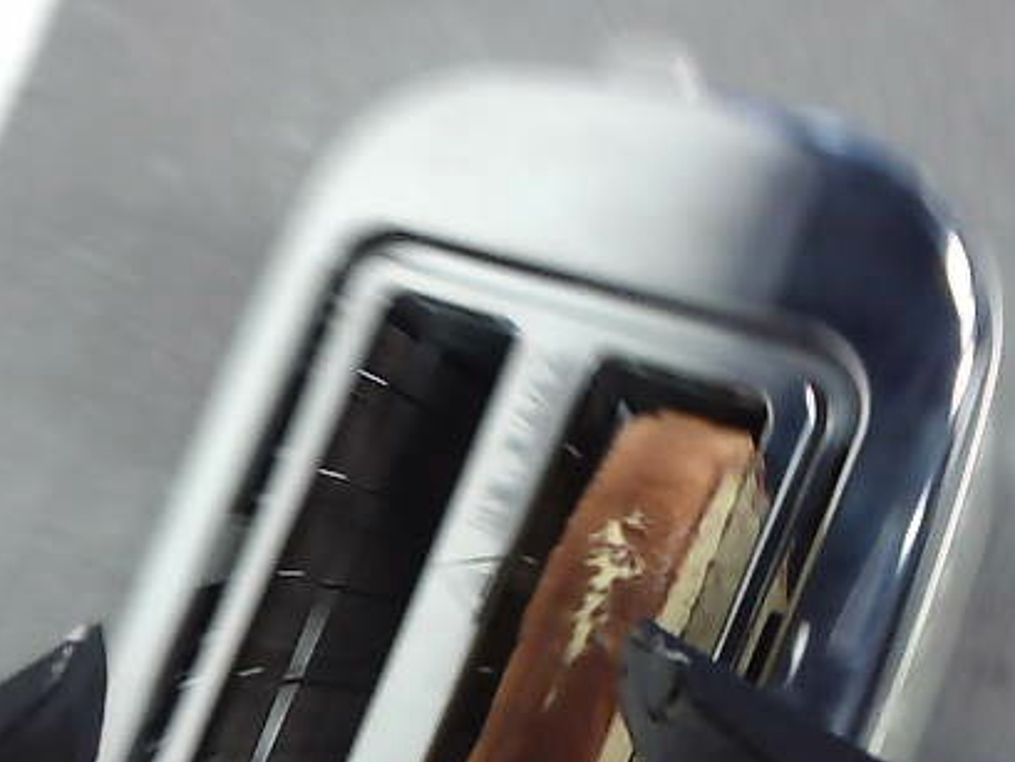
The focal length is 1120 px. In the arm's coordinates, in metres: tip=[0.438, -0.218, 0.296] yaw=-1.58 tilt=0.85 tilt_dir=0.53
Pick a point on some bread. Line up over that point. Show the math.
Bread: at (586, 686)
Where the gripper would land: (531, 702)
Error right in the image ≈ 0.009 m
Error up in the image ≈ 0.002 m
Image right, in the arm's axes = (cos(yaw), sin(yaw)) = (cos(-1.58), sin(-1.58)) = (-0.009, -1.000)
Image up, in the arm's axes = (-sin(yaw), cos(yaw)) = (1.000, -0.009)
Move = error right × image right + error up × image up = 0.009 × (-0.009, -1.000) + 0.002 × (1.000, -0.009) = (0.002, -0.009) m
New position = tip + move = (0.438, -0.218) + (0.002, -0.009) = (0.440, -0.227) m
Distance to move = √(0.002² + (-0.009)²) = 0.009 m
Already lined up (within 0.02 m)? 0.009 < 0.02, so yes
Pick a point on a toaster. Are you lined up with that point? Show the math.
Toaster: at (599, 165)
Where the gripper would land: (531, 702)
Error right in the image ≈ 0.005 m
Error up in the image ≈ 0.116 m
Image right, in the arm's axes = (cos(yaw), sin(yaw)) = (cos(-1.58), sin(-1.58)) = (-0.009, -1.000)
Image up, in the arm's axes = (-sin(yaw), cos(yaw)) = (1.000, -0.009)
Move = error right × image right + error up × image up = 0.005 × (-0.009, -1.000) + 0.116 × (1.000, -0.009) = (0.116, -0.006) m
New position = tip + move = (0.438, -0.218) + (0.116, -0.006) = (0.554, -0.224) m
Distance to move = √(0.116² + (-0.006)²) = 0.116 m
Lined up (within 0.02 m)? 0.116 ≥ 0.02, so no
